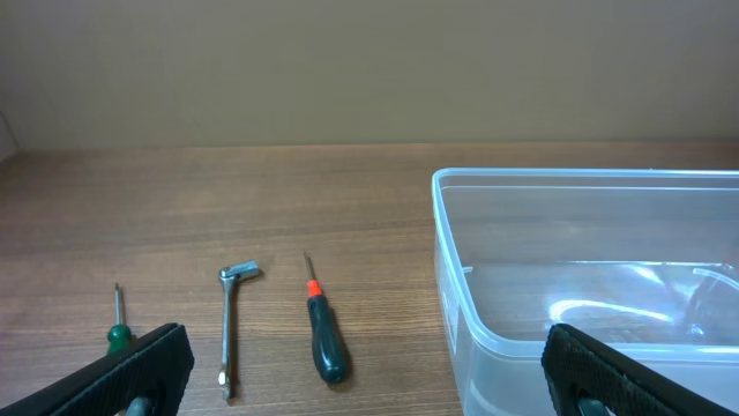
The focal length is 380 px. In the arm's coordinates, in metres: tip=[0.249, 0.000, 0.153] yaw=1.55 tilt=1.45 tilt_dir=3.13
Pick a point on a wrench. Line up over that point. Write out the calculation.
Wrench: pixel (234, 273)
Where the gripper would land: below the image
Offset right in the image ≈ -0.126 m
Offset up in the image ≈ 0.196 m
Image right, in the arm's axes = (cos(yaw), sin(yaw)) = (cos(1.55), sin(1.55)) = (0.021, 1.000)
Image up, in the arm's axes = (-sin(yaw), cos(yaw)) = (-1.000, 0.021)
Move = offset right · image right + offset up · image up = -0.126 · (0.021, 1.000) + 0.196 · (-1.000, 0.021) = (-0.199, -0.122) m
Target = tip + move = (0.249, 0.000) + (-0.199, -0.122) = (0.050, -0.122) m
Distance to move = √((-0.199)² + (-0.122)²) = 0.233 m
Lined up before moving (within 0.02 m)? 0.233 ≥ 0.02, so no
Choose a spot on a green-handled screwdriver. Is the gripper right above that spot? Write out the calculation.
Green-handled screwdriver: pixel (119, 334)
Where the gripper would land: below the image
Offset right in the image ≈ -0.192 m
Offset up in the image ≈ 0.123 m
Image right, in the arm's axes = (cos(yaw), sin(yaw)) = (cos(1.55), sin(1.55)) = (0.021, 1.000)
Image up, in the arm's axes = (-sin(yaw), cos(yaw)) = (-1.000, 0.021)
Move = offset right · image right + offset up · image up = -0.192 · (0.021, 1.000) + 0.123 · (-1.000, 0.021) = (-0.127, -0.189) m
Target = tip + move = (0.249, 0.000) + (-0.127, -0.189) = (0.122, -0.189) m
Distance to move = √((-0.127)² + (-0.189)²) = 0.228 m
Lined up (within 0.02 m)? 0.228 ≥ 0.02, so no
